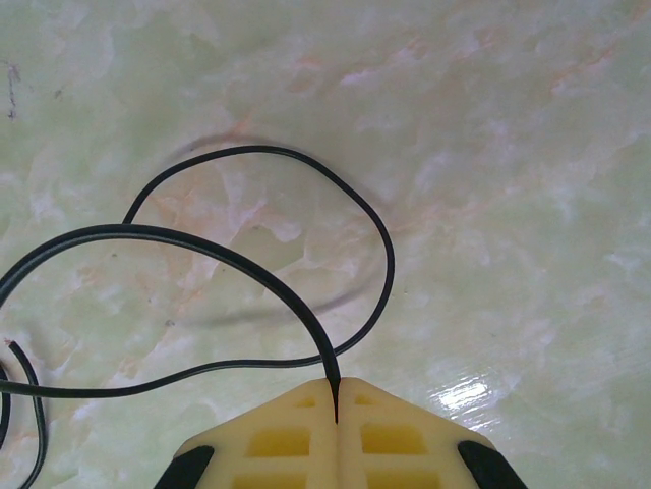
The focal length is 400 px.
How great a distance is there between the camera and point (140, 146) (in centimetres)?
18.7

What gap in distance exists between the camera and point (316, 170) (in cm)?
18.4

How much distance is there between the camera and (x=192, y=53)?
0.604 feet

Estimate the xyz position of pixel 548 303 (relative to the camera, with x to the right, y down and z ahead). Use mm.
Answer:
(101, 26, 181)

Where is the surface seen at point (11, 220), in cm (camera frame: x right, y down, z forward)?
(-15.4, -1.2, 19.1)

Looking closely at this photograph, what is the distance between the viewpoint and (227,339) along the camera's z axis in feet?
0.617

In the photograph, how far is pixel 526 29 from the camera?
0.580ft

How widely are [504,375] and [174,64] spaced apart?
21.1cm

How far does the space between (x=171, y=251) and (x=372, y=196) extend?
0.323ft

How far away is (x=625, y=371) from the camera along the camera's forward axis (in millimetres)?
180

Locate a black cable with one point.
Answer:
(253, 269)

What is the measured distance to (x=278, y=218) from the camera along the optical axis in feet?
0.607

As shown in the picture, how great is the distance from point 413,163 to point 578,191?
0.248 ft

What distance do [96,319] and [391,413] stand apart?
171 millimetres

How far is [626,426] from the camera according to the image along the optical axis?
0.181 m
